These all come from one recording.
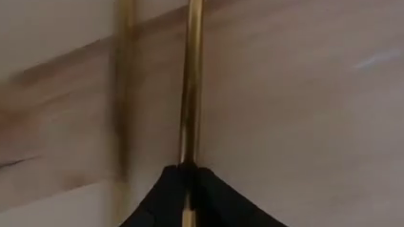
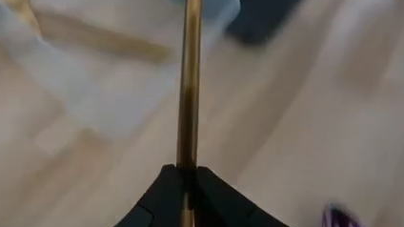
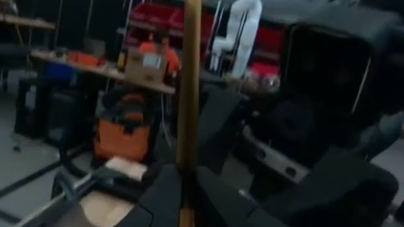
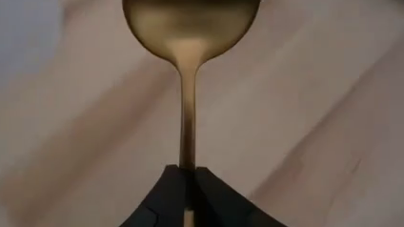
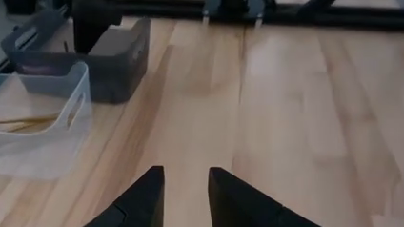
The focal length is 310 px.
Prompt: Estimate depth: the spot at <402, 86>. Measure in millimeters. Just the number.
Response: 511

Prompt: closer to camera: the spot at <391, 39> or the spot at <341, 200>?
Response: spot at <341, 200>

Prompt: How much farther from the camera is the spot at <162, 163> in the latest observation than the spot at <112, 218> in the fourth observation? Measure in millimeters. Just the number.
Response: 222

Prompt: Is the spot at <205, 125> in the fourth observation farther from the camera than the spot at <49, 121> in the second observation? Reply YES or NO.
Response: NO

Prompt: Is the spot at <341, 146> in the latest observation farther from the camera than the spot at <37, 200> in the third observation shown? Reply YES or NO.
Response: NO

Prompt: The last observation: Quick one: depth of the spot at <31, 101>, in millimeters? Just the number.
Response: 439

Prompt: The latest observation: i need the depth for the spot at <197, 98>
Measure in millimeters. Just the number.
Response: 466

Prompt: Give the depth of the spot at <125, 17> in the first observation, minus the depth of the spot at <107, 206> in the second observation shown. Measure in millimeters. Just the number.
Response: -114

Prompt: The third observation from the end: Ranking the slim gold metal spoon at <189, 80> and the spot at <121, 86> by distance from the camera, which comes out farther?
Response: spot at <121, 86>

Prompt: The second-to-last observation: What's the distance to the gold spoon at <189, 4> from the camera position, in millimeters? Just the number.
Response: 106

